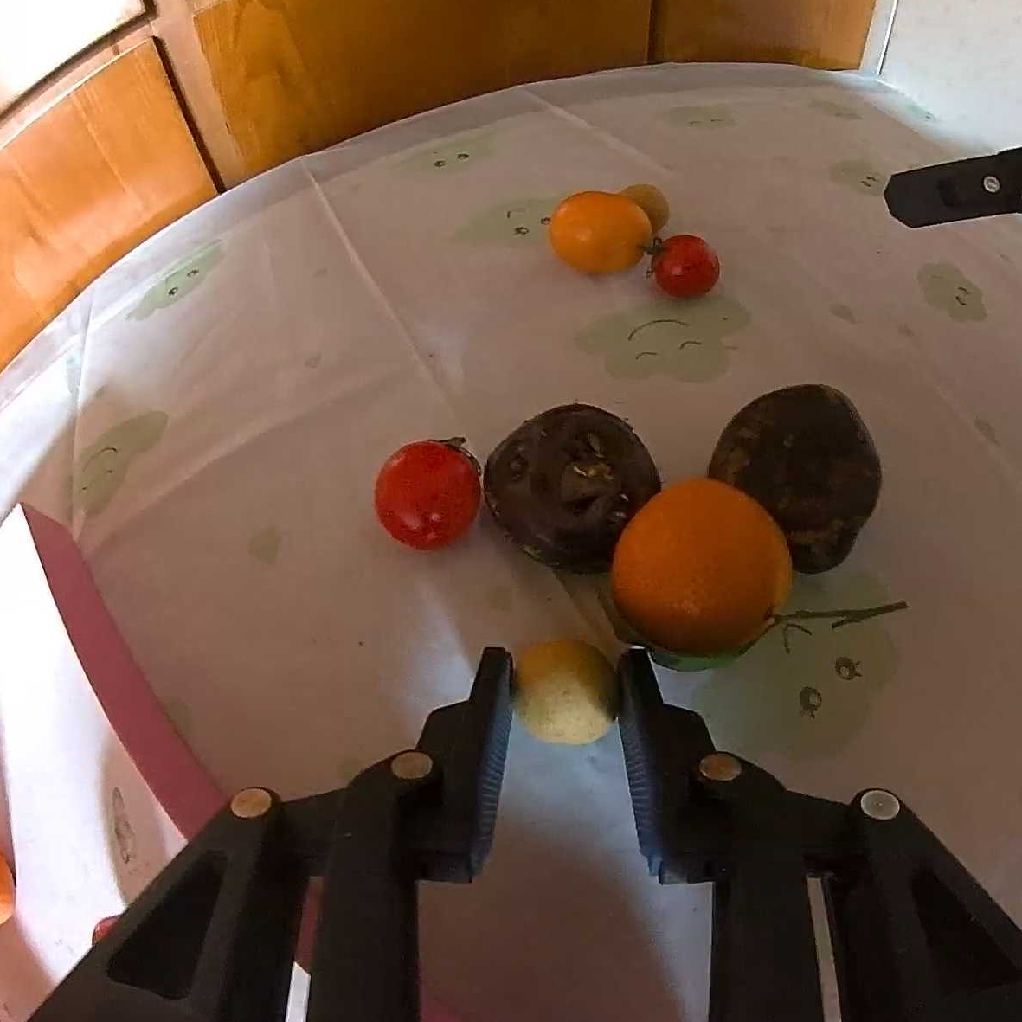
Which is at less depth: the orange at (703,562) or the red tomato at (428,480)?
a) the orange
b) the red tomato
a)
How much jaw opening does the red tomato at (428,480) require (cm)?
2.7 centimeters
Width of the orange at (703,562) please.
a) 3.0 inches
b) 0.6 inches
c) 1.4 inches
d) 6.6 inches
c)
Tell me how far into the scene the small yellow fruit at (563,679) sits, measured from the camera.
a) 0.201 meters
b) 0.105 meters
b)
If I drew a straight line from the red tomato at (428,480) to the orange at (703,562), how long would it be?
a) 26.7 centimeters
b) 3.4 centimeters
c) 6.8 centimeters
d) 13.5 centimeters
c)
